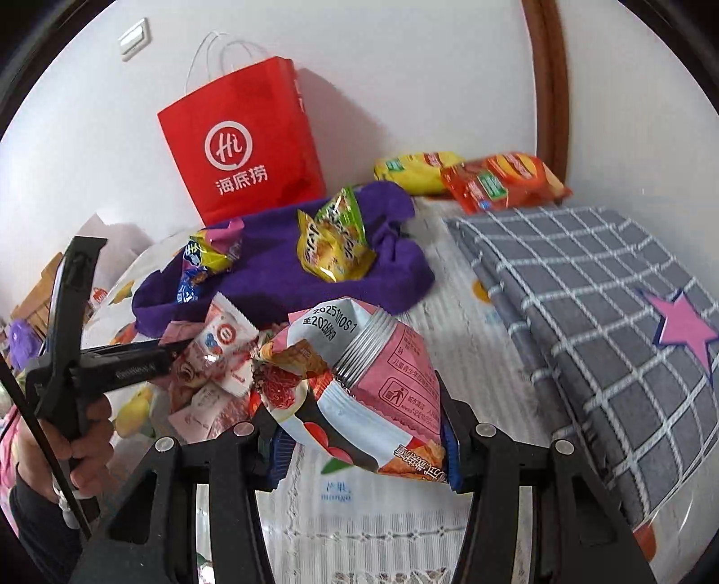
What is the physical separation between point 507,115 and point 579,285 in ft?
1.439

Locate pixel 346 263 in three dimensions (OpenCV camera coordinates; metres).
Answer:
(-0.017, -0.038, 0.251)

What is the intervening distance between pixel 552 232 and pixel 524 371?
173 mm

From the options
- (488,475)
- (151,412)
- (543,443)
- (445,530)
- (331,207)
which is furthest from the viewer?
(331,207)

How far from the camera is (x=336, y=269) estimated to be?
247 millimetres

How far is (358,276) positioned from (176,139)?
39.0 centimetres

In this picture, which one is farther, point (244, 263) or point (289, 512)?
point (244, 263)

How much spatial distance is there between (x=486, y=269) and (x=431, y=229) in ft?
0.390

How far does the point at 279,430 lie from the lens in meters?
0.079

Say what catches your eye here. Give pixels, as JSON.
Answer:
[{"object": "checked pillow", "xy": [607, 337]}]

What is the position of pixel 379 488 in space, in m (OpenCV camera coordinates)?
(0.008, 0.101, 0.129)

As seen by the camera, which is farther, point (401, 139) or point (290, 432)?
point (401, 139)

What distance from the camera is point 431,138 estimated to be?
17.66 inches

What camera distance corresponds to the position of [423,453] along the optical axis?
0.071m

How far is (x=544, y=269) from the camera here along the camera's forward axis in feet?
0.635

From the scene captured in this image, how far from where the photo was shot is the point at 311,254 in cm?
25.3

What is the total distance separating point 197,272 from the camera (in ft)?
0.997

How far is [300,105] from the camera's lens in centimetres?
36.5
